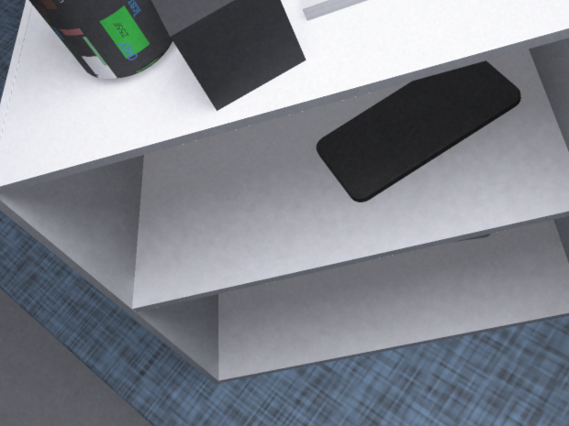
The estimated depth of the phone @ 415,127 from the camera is 52.8 cm.
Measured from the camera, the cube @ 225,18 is 33.6 cm away.
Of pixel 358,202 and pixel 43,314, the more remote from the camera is pixel 43,314.
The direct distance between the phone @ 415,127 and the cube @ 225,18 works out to 23.4 cm.
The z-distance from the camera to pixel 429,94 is 54.1 cm.
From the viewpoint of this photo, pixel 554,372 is 57.5 cm away.
